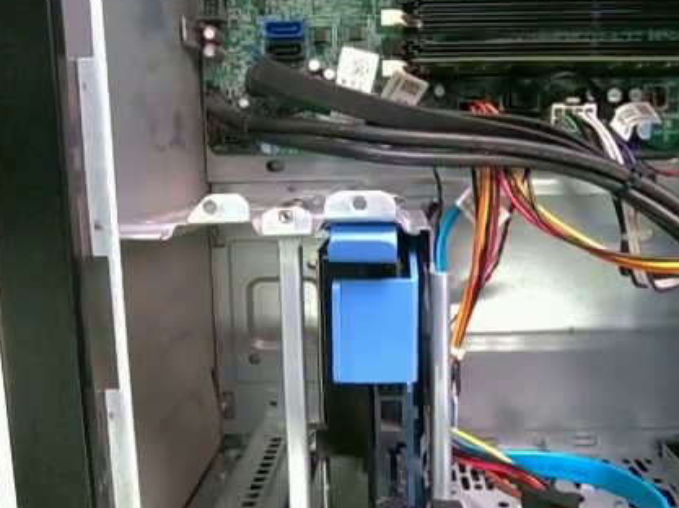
[request] What is the direct line distance between pixel (x=289, y=88) and pixel (x=435, y=359), in cm? No need to be exact. Tell me briefly.
[reply] Estimated: 11 cm.
[request] Tell me the distance from the viewpoint to the disk @ (x=373, y=306). Give it in cm. No need to be exact. Tell me briefly.
[reply] Maybe 16 cm.
[request] Pixel (x=88, y=424) vs pixel (x=648, y=298), which is nearer the lens? Tell me briefly.
[reply] Pixel (x=88, y=424) sits closer.
[request] So how far away from us is pixel (x=0, y=232) in this picture, in cm? No need to be exact. Tell me briefly.
[reply] Maybe 15 cm.
[request] At what distance from the camera does pixel (x=676, y=492) appear, in cm? No need to be exact. Tell me briefly.
[reply] I'd estimate 27 cm.
[request] which is nearer, pixel (x=497, y=59) or pixel (x=435, y=359)
Tell me briefly.
[reply] Pixel (x=435, y=359) is closer to the camera.
[request] Could you tell me how far apart the disk @ (x=373, y=306) and pixel (x=0, y=232) really are, in cm? No need to be exact. Tell me briefly.
[reply] About 9 cm.
[request] is pixel (x=289, y=88) closer than 50 cm to the camera
(Y/N)
[reply] Y.
